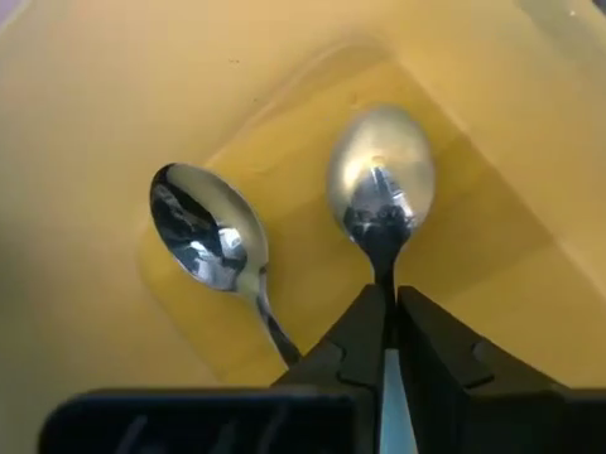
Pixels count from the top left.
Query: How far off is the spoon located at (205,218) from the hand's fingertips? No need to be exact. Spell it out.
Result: fifty-five millimetres
